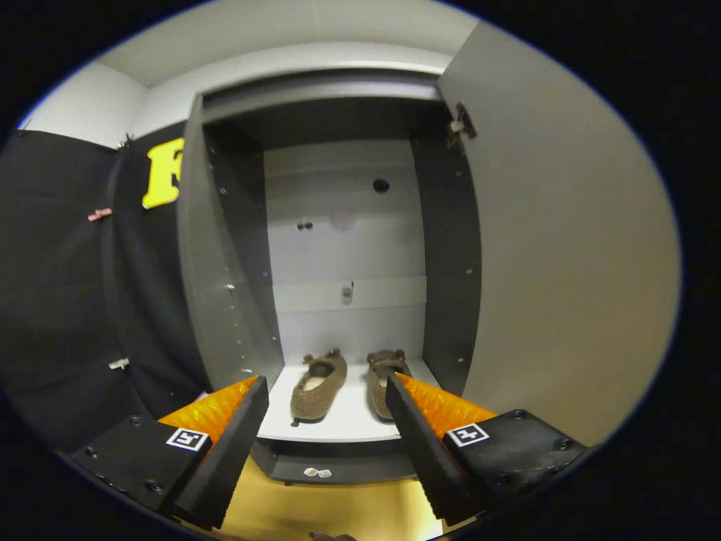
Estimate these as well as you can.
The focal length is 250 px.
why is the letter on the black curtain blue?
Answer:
it isn't blue, the letter on the curtain is yellow.
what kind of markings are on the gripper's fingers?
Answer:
they have square black and white tags with a blocky pattern.
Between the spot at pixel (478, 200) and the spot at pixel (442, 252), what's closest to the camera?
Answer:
The spot at pixel (478, 200) is nearer the lens.
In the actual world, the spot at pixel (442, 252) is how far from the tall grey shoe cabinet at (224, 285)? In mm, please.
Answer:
It comes to 357mm.
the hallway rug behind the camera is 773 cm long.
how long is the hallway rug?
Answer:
773 cm
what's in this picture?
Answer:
a fisheye view from a gripper facing an open grey cabinet with a pair of brown slippers on a white shelf, next to a black curtain with a yellow letter.
